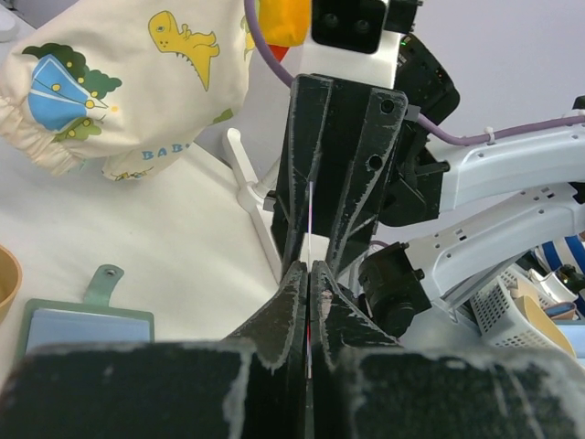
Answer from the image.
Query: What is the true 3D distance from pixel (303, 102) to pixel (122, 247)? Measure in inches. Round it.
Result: 12 inches
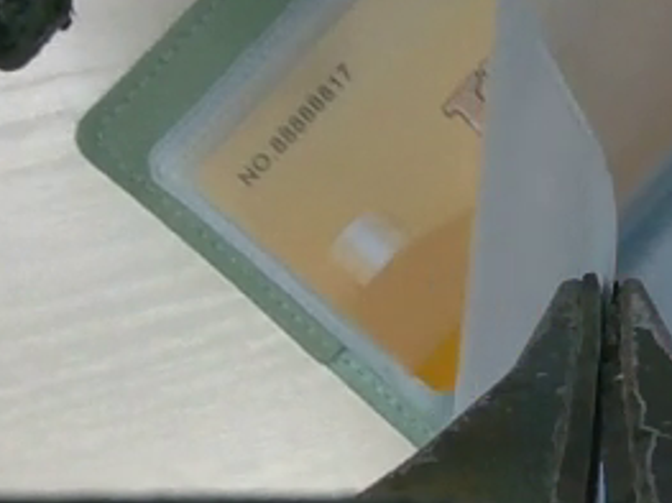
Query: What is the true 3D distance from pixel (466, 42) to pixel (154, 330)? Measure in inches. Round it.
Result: 3 inches
